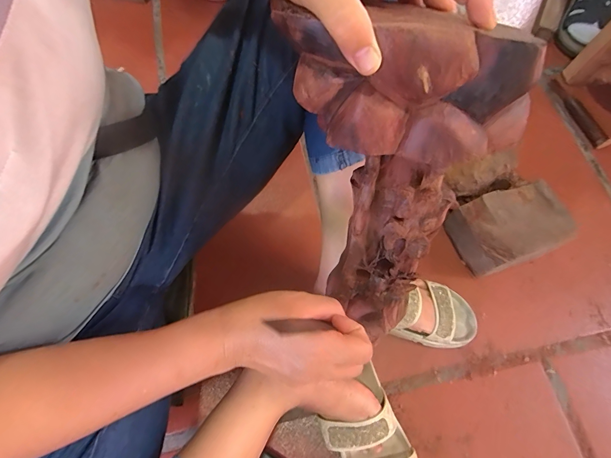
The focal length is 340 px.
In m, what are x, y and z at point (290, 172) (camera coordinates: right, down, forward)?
(-0.027, -0.103, 0.615)

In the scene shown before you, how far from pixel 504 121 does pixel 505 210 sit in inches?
11.47

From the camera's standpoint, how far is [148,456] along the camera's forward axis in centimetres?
33.0

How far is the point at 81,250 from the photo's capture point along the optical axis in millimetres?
267

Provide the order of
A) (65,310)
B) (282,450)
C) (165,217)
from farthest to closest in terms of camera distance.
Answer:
(282,450) → (165,217) → (65,310)

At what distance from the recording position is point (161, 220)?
33.5 centimetres

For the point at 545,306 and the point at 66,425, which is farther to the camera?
the point at 545,306

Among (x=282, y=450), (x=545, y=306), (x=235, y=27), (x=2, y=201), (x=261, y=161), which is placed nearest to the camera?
(x=2, y=201)

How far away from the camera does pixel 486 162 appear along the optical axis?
0.528 meters

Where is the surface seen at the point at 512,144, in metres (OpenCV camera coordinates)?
(0.152, -0.062, 0.249)

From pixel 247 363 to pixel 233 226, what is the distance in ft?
1.067

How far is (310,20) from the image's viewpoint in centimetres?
19.7

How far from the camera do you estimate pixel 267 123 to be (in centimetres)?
35.0

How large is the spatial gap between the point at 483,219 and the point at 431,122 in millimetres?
323

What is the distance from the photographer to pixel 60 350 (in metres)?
0.252

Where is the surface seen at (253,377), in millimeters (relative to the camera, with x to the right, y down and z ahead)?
(-56, 160, 364)

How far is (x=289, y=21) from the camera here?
0.670 ft

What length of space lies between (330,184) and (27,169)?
0.277 meters

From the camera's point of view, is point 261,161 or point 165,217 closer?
point 165,217

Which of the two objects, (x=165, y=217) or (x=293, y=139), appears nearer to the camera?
(x=165, y=217)

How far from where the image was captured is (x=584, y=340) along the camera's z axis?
0.509 m

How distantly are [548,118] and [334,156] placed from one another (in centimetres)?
53.5

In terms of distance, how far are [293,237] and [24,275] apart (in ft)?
1.217
